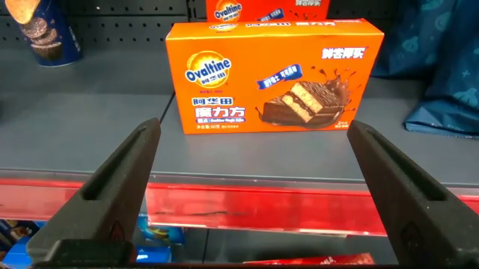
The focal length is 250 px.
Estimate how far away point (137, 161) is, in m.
0.09
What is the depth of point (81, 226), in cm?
6.6
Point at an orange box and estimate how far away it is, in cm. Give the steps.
Pixel: (270, 77)
Endpoints: (173, 78), (368, 74)
Apparent size = sqrt((368 - 173)^2 + (78 - 74)^2) = 195 px
Physical size: about 19.7 cm
Distance from the camera = focal length * physical size / apparent size = 250 * 19.7 / 195 = 25.3 cm
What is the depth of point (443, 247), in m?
0.07
